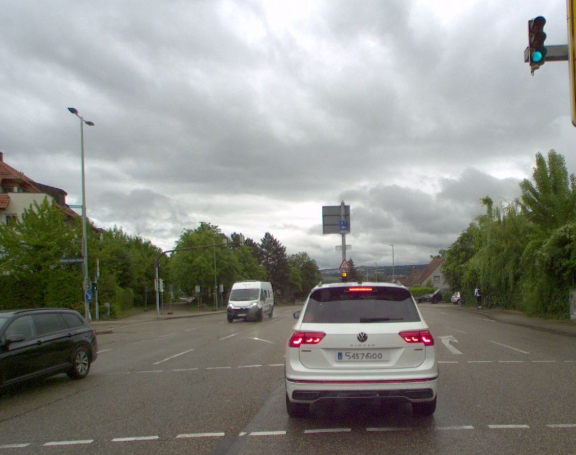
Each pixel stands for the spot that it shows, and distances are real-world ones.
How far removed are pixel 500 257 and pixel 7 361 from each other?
2926 centimetres

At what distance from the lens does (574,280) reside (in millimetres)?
19778

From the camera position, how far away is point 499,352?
1111 centimetres

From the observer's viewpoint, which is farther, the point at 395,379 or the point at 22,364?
the point at 22,364

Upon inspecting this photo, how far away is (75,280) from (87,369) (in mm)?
27910

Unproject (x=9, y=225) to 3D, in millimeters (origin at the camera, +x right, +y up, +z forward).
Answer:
(-20051, -169, 39429)

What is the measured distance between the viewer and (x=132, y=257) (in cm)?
5056

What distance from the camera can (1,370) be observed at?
815 cm

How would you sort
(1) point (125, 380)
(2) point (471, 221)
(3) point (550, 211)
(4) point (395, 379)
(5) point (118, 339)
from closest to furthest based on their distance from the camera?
1. (4) point (395, 379)
2. (1) point (125, 380)
3. (5) point (118, 339)
4. (3) point (550, 211)
5. (2) point (471, 221)

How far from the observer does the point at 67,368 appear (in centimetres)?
996

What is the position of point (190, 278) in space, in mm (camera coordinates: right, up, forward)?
(-11563, -6366, 62024)

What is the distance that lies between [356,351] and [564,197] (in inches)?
808

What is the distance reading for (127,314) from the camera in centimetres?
4626

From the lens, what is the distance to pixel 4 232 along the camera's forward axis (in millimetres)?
36856

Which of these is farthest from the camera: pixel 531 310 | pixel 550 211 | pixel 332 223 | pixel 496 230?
pixel 332 223

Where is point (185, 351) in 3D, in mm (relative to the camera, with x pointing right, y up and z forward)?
(-2788, -3498, 14026)

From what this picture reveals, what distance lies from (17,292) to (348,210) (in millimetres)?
23473

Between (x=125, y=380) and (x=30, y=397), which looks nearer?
(x=30, y=397)

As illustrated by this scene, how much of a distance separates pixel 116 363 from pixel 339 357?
29.1 ft

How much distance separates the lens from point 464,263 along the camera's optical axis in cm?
4551

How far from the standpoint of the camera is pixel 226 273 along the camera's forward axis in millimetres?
67867

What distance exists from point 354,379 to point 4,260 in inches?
1510

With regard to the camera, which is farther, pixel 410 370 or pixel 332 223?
pixel 332 223
